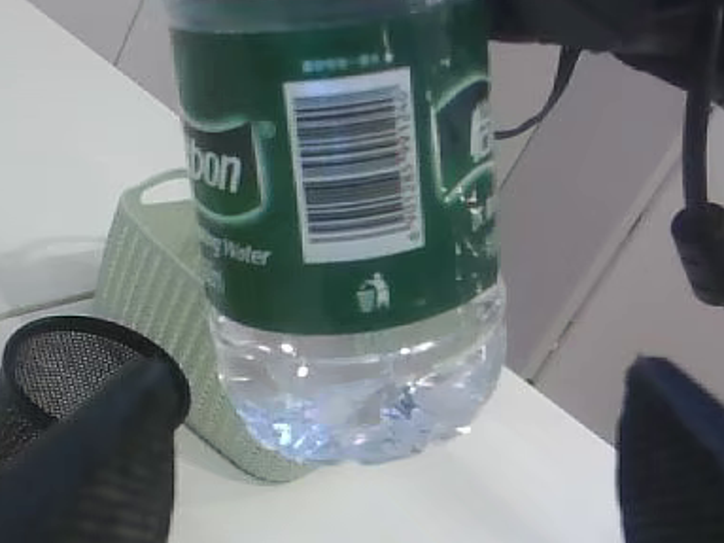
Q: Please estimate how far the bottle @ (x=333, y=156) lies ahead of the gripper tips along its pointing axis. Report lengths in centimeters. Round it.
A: Estimated 5 centimeters.
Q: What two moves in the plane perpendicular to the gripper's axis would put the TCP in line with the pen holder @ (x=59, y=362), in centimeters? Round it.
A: You'd move 15 centimeters left and 15 centimeters down.
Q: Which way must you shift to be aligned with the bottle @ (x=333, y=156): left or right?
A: Should be left.
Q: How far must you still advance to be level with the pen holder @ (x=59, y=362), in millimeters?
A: Close to 257 millimeters.
